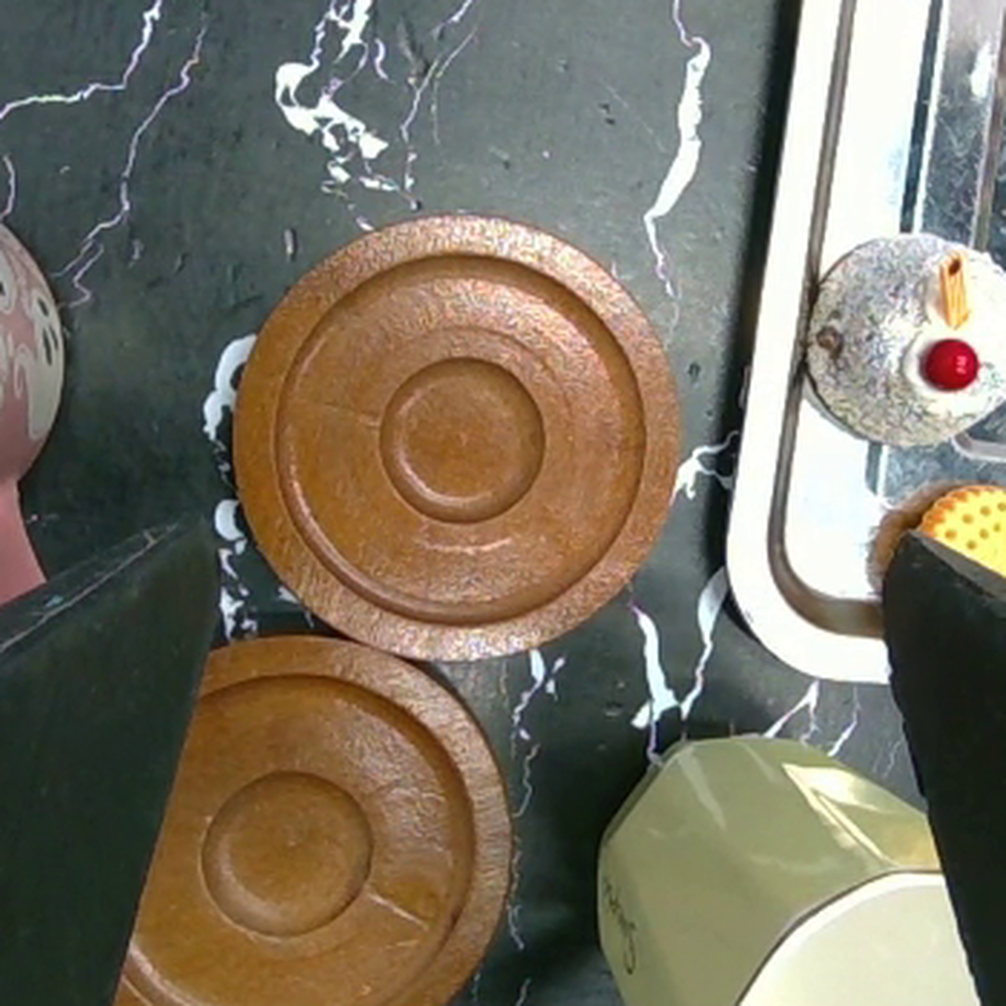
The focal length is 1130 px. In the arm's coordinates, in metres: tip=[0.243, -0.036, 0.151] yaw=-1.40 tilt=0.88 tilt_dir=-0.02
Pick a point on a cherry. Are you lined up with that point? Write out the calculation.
Cherry: at (952, 363)
Spot straight below the gripper: (433, 478)
Error right in the image ≈ 0.120 m
Error up in the image ≈ 0.028 m
Image right, in the arm's axes = (cos(yaw), sin(yaw)) = (cos(-1.40), sin(-1.40)) = (0.170, -0.985)
Image up, in the arm's axes = (-sin(yaw), cos(yaw)) = (0.985, 0.170)
Move = error right * image right + error up * image up = 0.120 * (0.170, -0.985) + 0.028 * (0.985, 0.170) = (0.048, -0.113) m
Goal = tip + move = (0.243, -0.036) + (0.048, -0.113) = (0.291, -0.149) m
Length of the move = sqrt(0.048^2 + (-0.113)^2) = 0.123 m
Lined up (within 0.02 m)? 0.123 >= 0.02, so no
